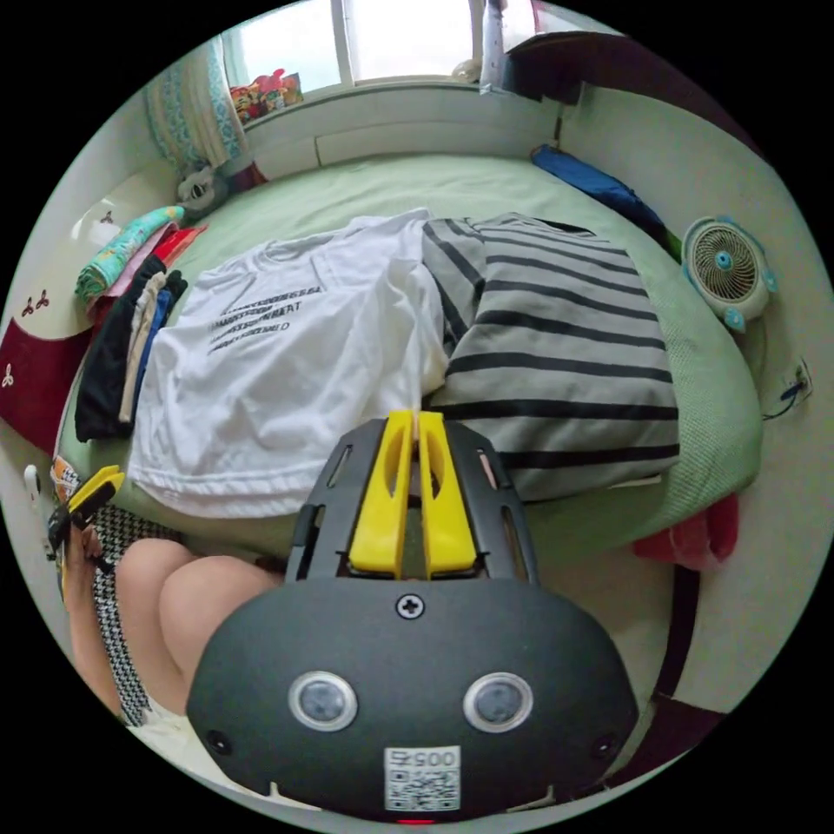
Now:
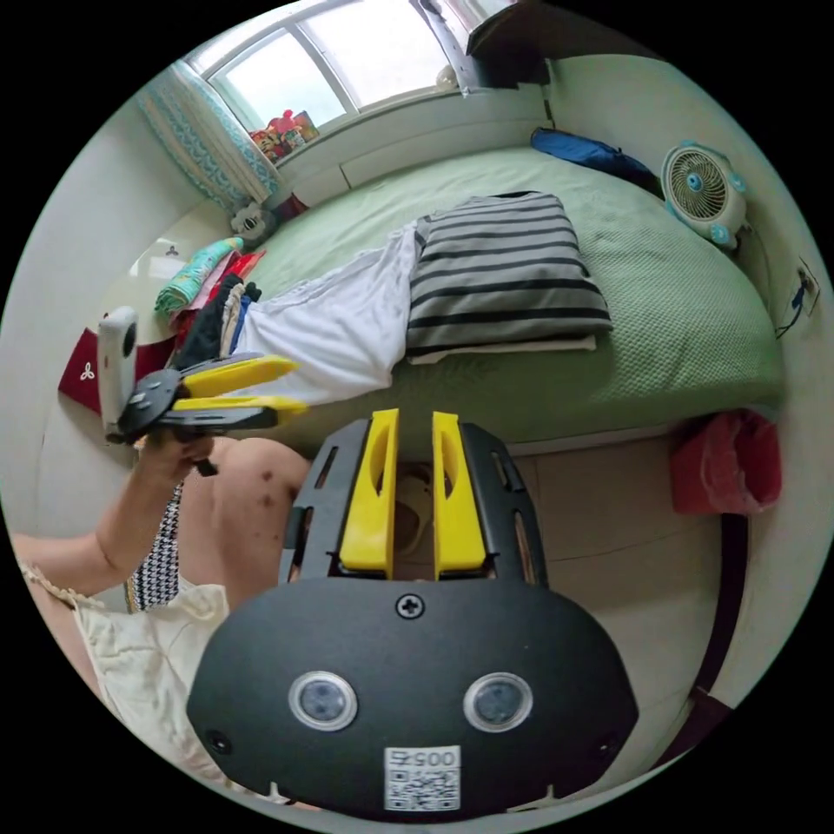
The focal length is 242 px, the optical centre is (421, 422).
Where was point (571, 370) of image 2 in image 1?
[633, 505]
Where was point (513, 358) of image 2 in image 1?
[587, 497]
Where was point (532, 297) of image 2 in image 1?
[636, 429]
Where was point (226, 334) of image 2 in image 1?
[134, 350]
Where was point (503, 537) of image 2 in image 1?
on the gripper
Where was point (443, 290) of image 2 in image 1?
[538, 401]
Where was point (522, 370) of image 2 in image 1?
[592, 511]
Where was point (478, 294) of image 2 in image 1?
[585, 419]
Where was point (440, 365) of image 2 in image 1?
hidden
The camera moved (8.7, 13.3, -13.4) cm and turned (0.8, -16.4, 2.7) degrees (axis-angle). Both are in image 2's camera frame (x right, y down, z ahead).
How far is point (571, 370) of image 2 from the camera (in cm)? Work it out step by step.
In image 1: (633, 505)
Lens distortion: too large to triangulate
Depth by eye ≈ 24.2 cm
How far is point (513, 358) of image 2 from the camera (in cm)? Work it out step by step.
In image 1: (587, 497)
Lens distortion: too large to triangulate
Depth by eye ≈ 26.1 cm
